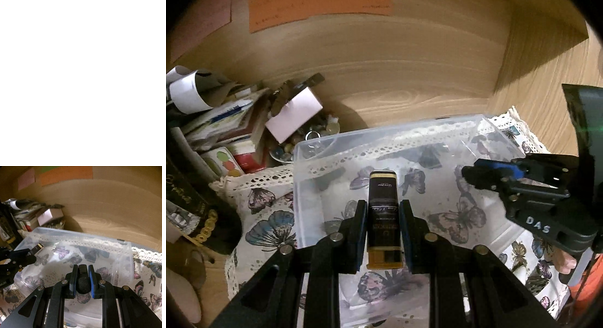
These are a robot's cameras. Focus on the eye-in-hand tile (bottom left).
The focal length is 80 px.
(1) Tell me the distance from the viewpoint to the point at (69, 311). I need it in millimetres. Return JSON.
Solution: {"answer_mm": 113}
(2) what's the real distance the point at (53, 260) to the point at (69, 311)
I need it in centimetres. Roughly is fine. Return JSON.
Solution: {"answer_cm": 14}
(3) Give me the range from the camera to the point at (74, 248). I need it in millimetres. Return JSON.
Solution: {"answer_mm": 234}
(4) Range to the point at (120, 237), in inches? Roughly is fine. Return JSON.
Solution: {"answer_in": 11}
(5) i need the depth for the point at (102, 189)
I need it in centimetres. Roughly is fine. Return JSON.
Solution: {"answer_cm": 17}
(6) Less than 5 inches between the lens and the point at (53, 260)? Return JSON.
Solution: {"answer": false}
